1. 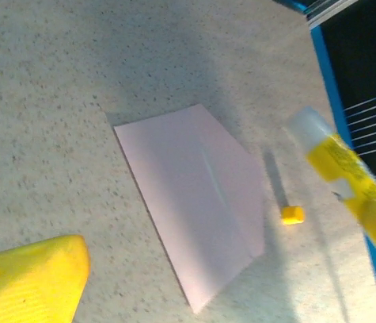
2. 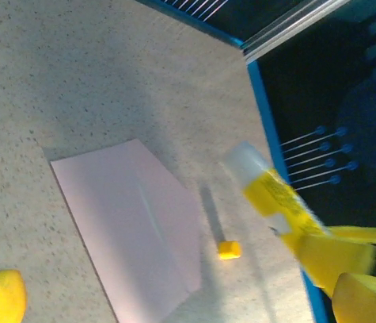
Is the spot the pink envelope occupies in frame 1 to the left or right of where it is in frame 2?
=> right
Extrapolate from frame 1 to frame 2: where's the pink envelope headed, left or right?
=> left
